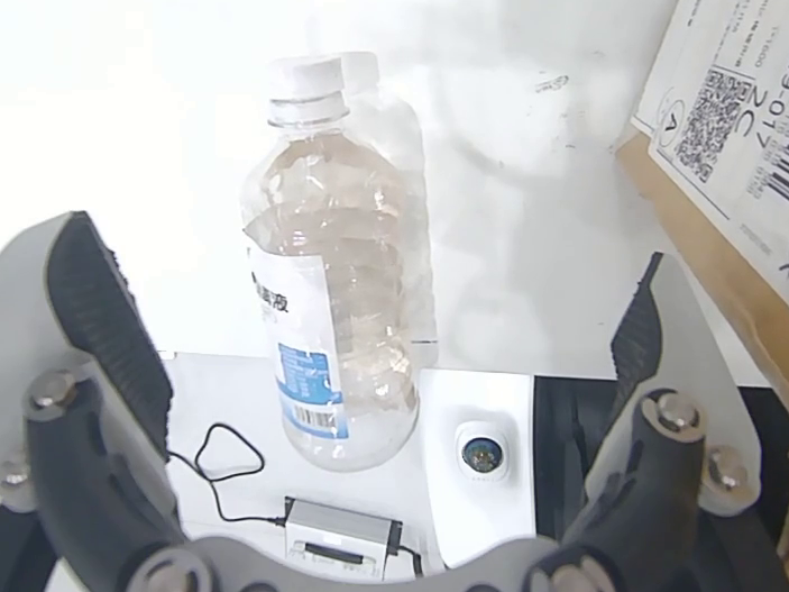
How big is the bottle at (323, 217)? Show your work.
Actual size: about 17.6 cm
Edges: (312, 58), (341, 469)
Apparent size = sqrt((341 - 312)^2 + (469 - 58)^2) = 412 px
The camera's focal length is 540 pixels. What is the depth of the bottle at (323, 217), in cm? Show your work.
Distance from the camera = focal length * actual size / apparent size = 540 * 17.6 / 412 = 23.1 cm
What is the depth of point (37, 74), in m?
0.26
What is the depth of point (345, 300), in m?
0.21
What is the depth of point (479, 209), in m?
0.25
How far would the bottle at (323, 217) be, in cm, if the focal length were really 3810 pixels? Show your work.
Distance from the camera = focal length * actual size / apparent size = 3810 * 17.6 / 412 = 162.8 cm
